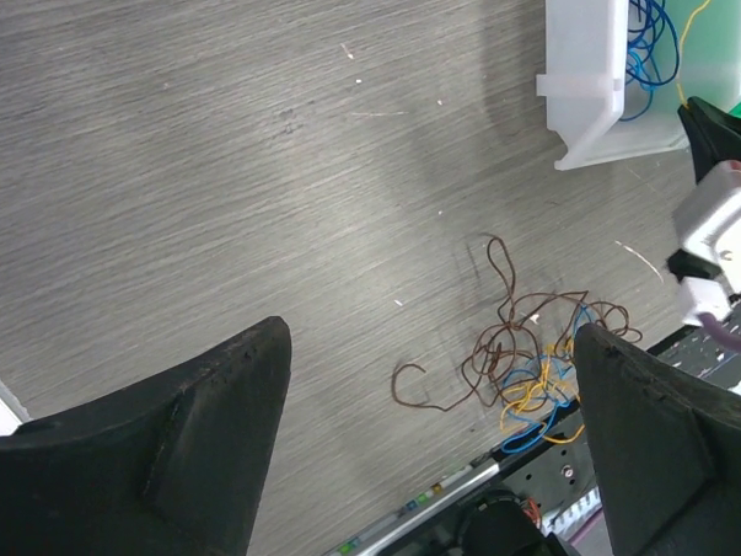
(1) Along the gripper's axis, how far is the white bin @ 585,89 ahead of the jaws? [centimeters] Number only.
Solution: 20.4
(2) Would you say the white bin @ 585,89 is left or right of the gripper?
Solution: right
